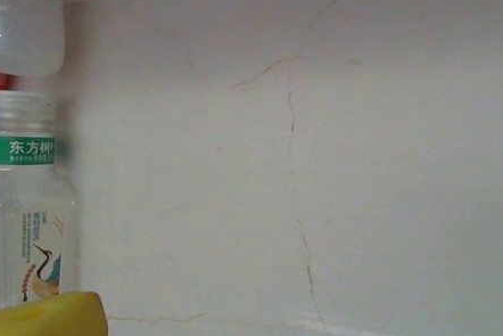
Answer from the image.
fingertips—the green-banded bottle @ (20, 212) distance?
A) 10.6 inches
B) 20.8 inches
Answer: A
